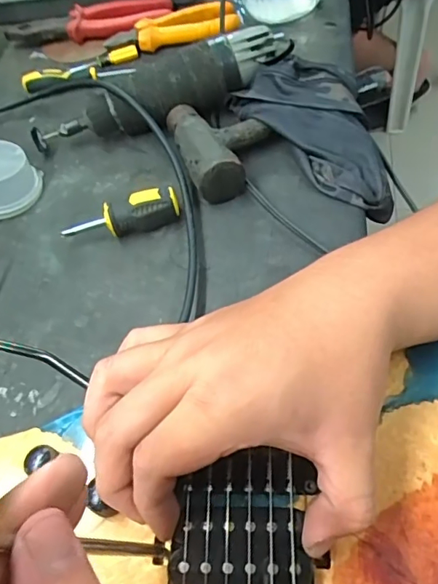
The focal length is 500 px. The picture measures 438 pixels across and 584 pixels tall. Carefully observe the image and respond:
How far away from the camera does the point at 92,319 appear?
38.2 centimetres

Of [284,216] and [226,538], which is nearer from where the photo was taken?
[226,538]

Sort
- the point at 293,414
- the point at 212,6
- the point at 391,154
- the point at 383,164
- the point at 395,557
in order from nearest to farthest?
1. the point at 293,414
2. the point at 395,557
3. the point at 383,164
4. the point at 212,6
5. the point at 391,154

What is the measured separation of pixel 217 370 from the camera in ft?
0.728

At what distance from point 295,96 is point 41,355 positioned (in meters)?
0.310

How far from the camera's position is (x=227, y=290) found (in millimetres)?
389

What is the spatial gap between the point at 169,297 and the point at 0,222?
0.184 metres

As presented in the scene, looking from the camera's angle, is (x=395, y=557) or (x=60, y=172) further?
(x=60, y=172)

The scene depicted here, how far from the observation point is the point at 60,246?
0.429m

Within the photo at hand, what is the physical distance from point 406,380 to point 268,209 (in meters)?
0.191

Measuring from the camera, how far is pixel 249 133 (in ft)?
1.476

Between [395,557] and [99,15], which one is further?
[99,15]

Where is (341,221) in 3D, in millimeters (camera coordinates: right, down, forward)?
(101, -58, 412)

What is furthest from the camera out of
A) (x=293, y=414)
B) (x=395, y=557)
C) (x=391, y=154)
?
(x=391, y=154)

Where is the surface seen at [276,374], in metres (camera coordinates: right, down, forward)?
(0.025, 0.036, 0.218)

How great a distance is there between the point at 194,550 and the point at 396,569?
0.096 meters

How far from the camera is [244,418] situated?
213mm

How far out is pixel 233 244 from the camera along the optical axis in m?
0.412

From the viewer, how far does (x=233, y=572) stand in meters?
0.235

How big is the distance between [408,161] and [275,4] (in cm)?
116.4

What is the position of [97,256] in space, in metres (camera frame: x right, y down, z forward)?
(-0.100, -0.029, 0.415)

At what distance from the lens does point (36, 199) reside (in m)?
0.461

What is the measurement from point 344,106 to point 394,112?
1.225 metres
